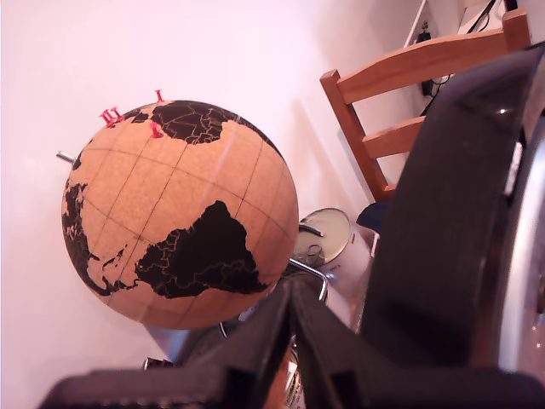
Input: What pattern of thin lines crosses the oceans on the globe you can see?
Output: A grid of curved lines.
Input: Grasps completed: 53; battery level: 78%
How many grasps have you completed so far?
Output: I have completed 53 grasps so far.
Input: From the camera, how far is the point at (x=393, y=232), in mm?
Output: 136 mm
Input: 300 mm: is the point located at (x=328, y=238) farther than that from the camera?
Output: yes
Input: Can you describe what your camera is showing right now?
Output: A tan globe with black continents and a few red pushpins stands against a pale wall, with a wooden chair and a large dark object to the right and your gripper at the bottom.
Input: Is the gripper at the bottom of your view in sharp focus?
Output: No, it's blurry.
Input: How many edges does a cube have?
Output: A cube has 12 edges.
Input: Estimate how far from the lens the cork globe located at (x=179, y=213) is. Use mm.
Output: 308 mm
